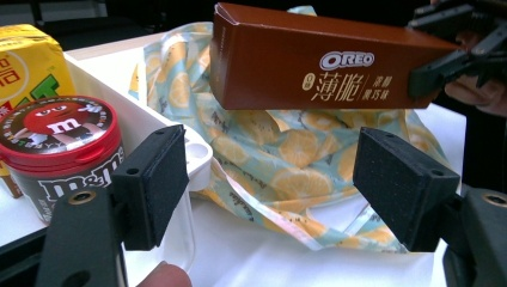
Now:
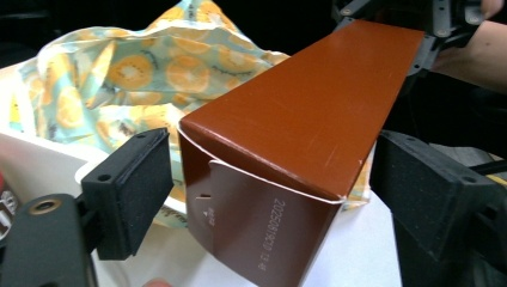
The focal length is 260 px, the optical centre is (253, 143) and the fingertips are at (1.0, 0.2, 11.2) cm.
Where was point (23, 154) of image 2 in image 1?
[138, 120]
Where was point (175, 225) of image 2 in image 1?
[242, 216]
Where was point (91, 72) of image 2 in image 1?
[197, 60]
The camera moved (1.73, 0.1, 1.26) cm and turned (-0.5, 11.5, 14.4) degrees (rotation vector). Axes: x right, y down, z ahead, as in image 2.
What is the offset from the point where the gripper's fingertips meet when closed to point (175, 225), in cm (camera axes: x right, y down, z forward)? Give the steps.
In image 1: (242, 216)
Lens distortion: small
Without the rotation = (242, 216) rotated by (0.5, -11.5, -14.4) degrees = (208, 222)
Parallax in x = 208 - 175 = 33 px
Pixels from centre = 208 - 253 = -45 px
Depth = (focal length · move right - pixels from centre · move ahead) / parallax = (260 · 1.73 - (-45) · 1.26) / 33 = (449.8 - (-56.7)) / 33 = 506.5 / 33 = 15.3 cm
Right of the camera = (x - centre x) · depth / focal length = (175 - 253) · 15.3 / 260 = -4.6 cm
Down from the camera = (y - centre y) · depth / focal length = (225 - 143) · 15.3 / 260 = 4.8 cm
Offset = (right, down, depth) - fingertips = (-4.6, 4.8, 15.3) - (1.0, 0.2, 11.2) = (-5.6, 4.6, 4.1) cm
Would closing now pinch that exact spot? no
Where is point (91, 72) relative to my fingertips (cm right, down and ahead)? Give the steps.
In image 1: (197, 60)
Lens distortion: small
Without the rotation = (197, 60) rotated by (0.5, -11.5, -14.4) degrees = (118, 76)
Parallax in x = 118 - 91 = 27 px
Pixels from centre = 118 - 253 = -135 px
Depth = (focal length · move right - pixels from centre · move ahead) / parallax = (260 · 1.73 - (-135) · 1.26) / 27 = (449.8 - (-170.1)) / 27 = 619.9 / 27 = 23.0 cm
Right of the camera ≈ -14.5 cm
Down from the camera ≈ -6.4 cm
Offset = (right, down, depth) - fingertips = (-14.5, -6.4, 23.0) - (1.0, 0.2, 11.2) = (-15.5, -6.6, 11.8) cm
Would closing now pinch that exact spot? no
